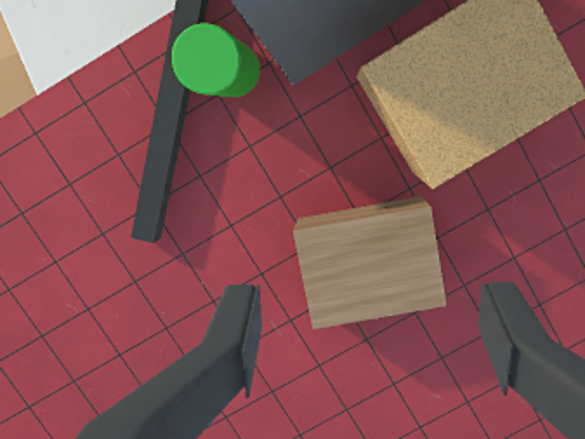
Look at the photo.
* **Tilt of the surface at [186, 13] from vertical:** 90°
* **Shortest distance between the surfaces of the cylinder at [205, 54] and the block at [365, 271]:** 83 millimeters
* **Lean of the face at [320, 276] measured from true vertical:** 90°
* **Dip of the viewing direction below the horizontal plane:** 79°
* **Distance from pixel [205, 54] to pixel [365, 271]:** 147 millimeters
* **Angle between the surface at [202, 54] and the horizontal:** 0°
